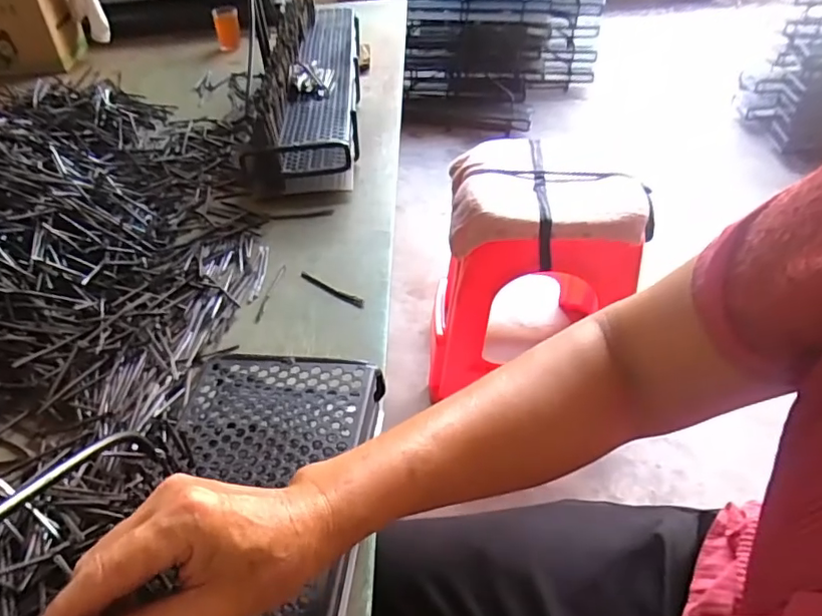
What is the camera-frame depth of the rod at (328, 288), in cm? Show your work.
Edges: (300, 275), (364, 305)
True size parallel to the image plane ≈ 8.0 cm
Apparent size = sqrt((364 - 300)^2 + (305 - 275)^2) = 71 px
Focal length ≈ 560 px
Depth = focal length * true size / apparent size = 560 * 8.0 / 71 = 63.1 cm
